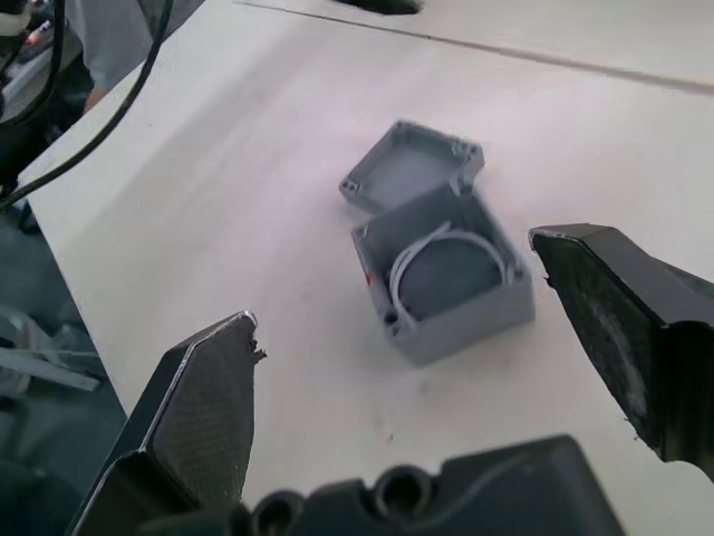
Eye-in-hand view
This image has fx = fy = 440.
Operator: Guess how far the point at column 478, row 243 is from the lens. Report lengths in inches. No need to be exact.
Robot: roughly 8 inches
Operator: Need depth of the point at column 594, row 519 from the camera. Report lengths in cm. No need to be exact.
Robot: roughly 4 centimetres
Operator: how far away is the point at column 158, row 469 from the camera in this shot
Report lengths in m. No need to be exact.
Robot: roughly 0.06 metres
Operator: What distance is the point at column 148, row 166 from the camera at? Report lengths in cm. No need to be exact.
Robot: roughly 44 centimetres
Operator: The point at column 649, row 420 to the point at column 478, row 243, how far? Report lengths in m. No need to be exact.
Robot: roughly 0.15 metres
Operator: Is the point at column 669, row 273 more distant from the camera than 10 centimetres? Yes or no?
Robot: no
